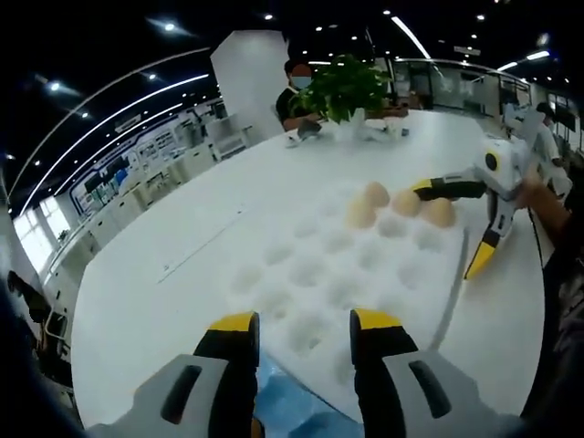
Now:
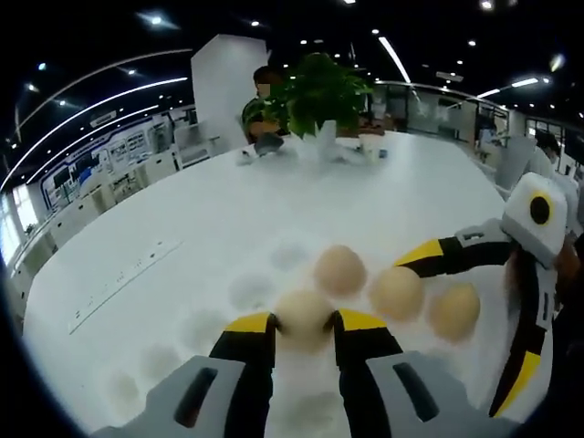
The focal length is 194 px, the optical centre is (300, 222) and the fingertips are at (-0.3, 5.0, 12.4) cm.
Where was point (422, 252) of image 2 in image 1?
[419, 185]
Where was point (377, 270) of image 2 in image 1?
[395, 195]
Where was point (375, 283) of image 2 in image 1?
[394, 200]
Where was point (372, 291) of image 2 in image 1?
[393, 204]
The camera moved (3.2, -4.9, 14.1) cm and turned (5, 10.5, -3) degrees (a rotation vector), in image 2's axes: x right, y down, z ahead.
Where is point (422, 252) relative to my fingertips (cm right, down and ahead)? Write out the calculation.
Match in image 1: (419, 185)
Lens distortion: too large to triangulate
Depth by eye ≈ 13.7 cm
Right of the camera ≈ 10.3 cm
Down from the camera ≈ 2.5 cm
From the fingertips = (right, down, depth) − fingertips = (10.3, 2.5, 13.7) − (-0.3, 5.0, 12.4) = (10.6, -2.5, 1.3) cm
Between the fingers? no
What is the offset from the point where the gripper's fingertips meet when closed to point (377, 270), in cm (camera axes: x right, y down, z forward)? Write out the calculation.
Match in image 1: (395, 195)
Lens distortion: too large to triangulate
Depth by eye ≈ 15.1 cm
Right of the camera ≈ 6.5 cm
Down from the camera ≈ 4.1 cm
From the fingertips = (right, down, depth) − fingertips = (6.5, 4.1, 15.1) − (-0.3, 5.0, 12.4) = (6.8, -0.9, 2.7) cm
Between the fingers? no
